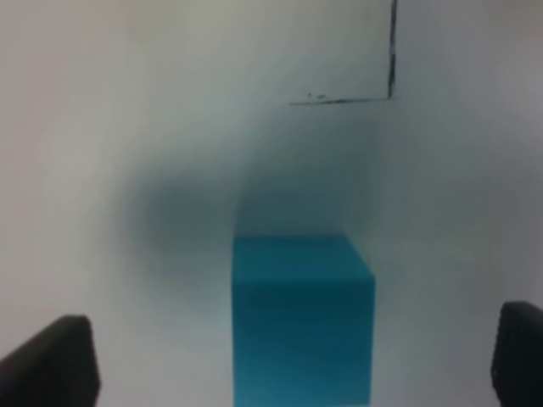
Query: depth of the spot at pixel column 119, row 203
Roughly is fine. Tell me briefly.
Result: 7 inches or so.
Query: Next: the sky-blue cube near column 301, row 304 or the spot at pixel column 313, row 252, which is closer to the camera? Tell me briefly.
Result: That's the sky-blue cube near column 301, row 304.
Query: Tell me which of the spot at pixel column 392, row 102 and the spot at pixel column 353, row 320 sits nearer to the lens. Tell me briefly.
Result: The closer one is the spot at pixel column 353, row 320.
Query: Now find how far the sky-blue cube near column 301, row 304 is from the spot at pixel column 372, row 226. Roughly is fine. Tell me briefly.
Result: That's roughly 2 inches.
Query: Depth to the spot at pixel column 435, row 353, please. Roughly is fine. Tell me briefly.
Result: I'd say 8 inches.
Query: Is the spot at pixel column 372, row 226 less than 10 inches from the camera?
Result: Yes
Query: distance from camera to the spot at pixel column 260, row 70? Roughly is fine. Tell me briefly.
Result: Looks like 7 inches.
